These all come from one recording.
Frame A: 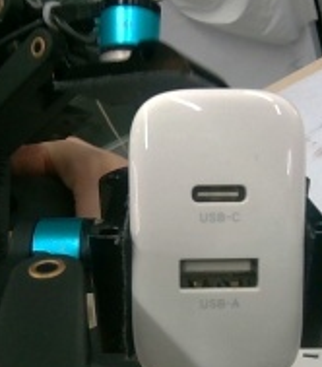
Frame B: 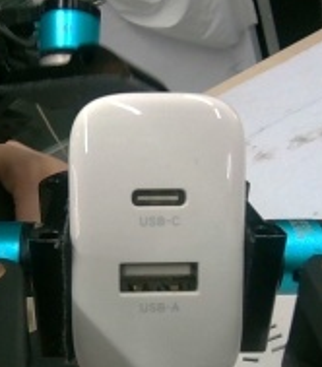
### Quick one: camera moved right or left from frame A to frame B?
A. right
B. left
A

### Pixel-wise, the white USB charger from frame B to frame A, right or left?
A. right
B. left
A

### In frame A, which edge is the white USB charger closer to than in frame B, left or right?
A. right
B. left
A

